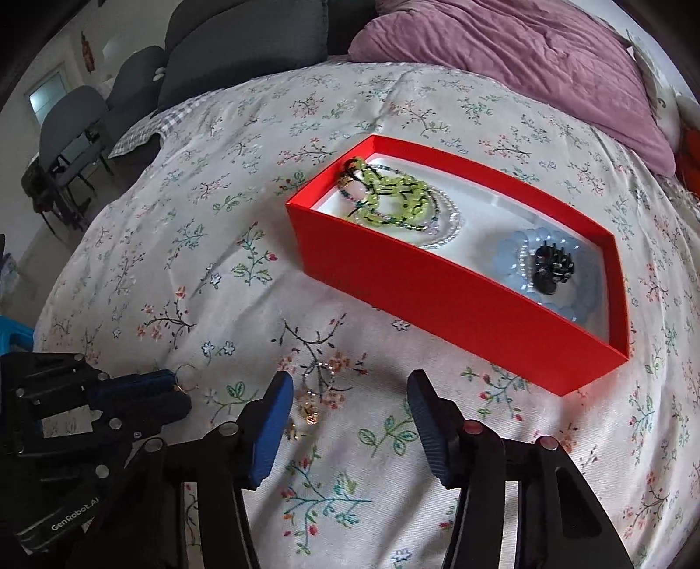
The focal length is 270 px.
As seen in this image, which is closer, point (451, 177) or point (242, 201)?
point (451, 177)

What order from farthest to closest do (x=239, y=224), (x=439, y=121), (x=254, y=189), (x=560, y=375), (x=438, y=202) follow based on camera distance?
(x=439, y=121)
(x=254, y=189)
(x=239, y=224)
(x=438, y=202)
(x=560, y=375)

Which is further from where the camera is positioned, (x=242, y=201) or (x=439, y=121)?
(x=439, y=121)

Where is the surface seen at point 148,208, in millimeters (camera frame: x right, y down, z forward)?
(-263, -128, 259)

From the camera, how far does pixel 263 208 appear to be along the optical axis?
0.194 meters

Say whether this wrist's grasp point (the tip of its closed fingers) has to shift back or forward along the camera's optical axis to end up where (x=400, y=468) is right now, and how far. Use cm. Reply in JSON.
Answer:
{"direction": "back", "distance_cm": 2.0}

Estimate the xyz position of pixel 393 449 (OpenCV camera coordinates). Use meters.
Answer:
(0.020, 0.067, 0.115)

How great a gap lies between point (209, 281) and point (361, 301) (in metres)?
0.102

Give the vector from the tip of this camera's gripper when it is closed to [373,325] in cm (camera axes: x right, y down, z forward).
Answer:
(1.1, -2.7, 1.6)

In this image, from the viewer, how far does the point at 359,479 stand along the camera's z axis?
0.109 meters

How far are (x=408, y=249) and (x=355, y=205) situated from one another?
0.055 meters

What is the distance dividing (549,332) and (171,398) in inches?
7.14

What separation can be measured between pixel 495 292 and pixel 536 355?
0.043 meters

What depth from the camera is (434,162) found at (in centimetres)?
15.0

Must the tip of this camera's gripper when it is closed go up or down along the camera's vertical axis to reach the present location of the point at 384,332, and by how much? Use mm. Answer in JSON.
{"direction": "up", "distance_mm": 23}

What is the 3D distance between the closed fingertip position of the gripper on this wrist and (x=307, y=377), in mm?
25

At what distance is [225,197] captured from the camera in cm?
21.2

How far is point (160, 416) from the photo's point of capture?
10.5 centimetres

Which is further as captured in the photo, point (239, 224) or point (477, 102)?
point (477, 102)

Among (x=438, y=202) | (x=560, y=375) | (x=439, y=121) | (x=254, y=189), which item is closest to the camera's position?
(x=560, y=375)

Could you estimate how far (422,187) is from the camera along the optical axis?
0.482 ft

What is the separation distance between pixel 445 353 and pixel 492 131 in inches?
10.46

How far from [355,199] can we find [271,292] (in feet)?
0.245

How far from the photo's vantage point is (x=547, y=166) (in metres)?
0.203

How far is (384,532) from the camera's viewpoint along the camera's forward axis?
0.308 feet

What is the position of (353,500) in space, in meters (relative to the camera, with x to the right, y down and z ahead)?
(0.001, 0.091, 0.104)

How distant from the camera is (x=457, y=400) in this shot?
0.395 feet
